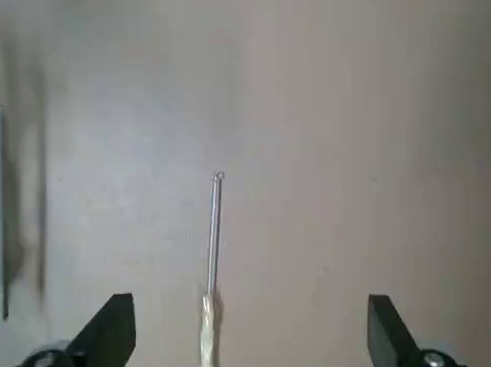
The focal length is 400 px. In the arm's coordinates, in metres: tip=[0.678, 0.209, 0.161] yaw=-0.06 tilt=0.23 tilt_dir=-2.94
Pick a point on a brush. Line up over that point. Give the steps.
Brush: pixel (211, 292)
Where the gripper would land: (307, 200)
Offset right in the image ≈ -0.081 m
Offset up in the image ≈ -0.085 m
Image right, in the arm's axes = (cos(yaw), sin(yaw)) = (cos(-0.06), sin(-0.06)) = (0.998, -0.060)
Image up, in the arm's axes = (-sin(yaw), cos(yaw)) = (0.060, 0.998)
Move = offset right * image right + offset up * image up = -0.081 * (0.998, -0.060) + (-0.085) * (0.060, 0.998) = (-0.086, -0.080) m
New position = tip + move = (0.678, 0.209) + (-0.086, -0.080) = (0.592, 0.129) m
Length of the move = sqrt((-0.086)^2 + (-0.080)^2) = 0.117 m
Lined up to begin with (within 0.02 m)? 0.117 >= 0.02, so no
